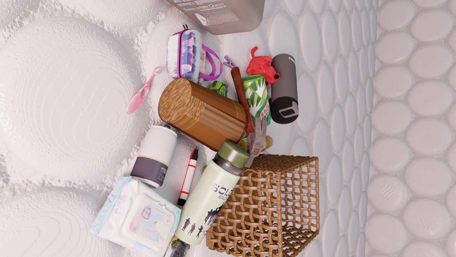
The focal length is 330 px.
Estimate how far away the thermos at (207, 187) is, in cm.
72.1
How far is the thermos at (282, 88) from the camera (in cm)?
104.5
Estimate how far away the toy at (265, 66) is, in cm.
101.8
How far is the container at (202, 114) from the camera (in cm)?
73.0
